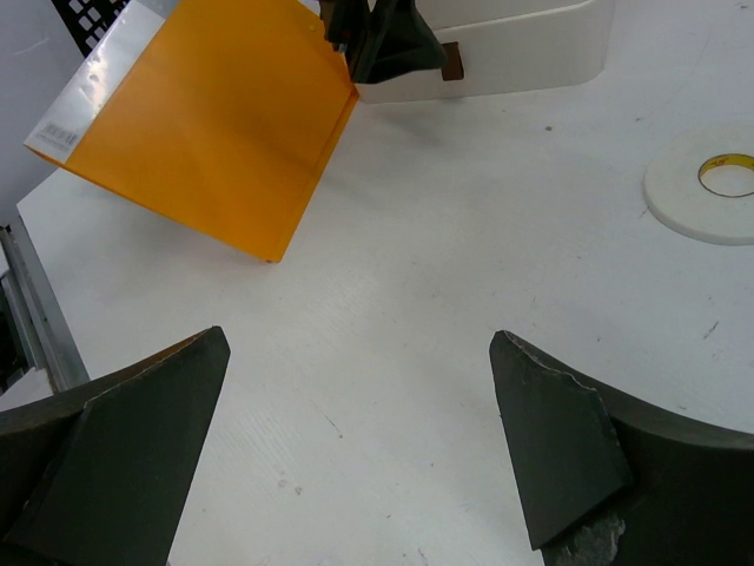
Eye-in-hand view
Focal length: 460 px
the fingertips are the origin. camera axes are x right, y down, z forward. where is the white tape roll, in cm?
[23.1, -7.6, 18.0]
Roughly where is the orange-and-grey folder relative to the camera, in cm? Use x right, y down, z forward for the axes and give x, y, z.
[-17.3, -17.3, 47.5]
